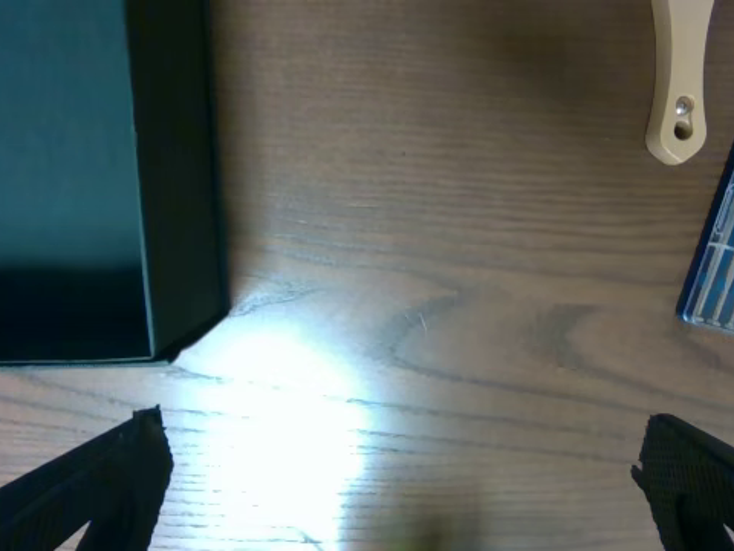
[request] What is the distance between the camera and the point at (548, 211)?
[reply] about 27.0 centimetres
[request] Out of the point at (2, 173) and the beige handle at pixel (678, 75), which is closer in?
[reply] the beige handle at pixel (678, 75)
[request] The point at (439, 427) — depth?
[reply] about 29.2 centimetres
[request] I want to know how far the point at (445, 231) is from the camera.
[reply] about 27.4 centimetres
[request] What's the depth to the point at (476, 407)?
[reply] about 28.9 centimetres
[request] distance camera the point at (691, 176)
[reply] about 26.2 centimetres
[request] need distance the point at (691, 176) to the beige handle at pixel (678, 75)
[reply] about 5.7 centimetres
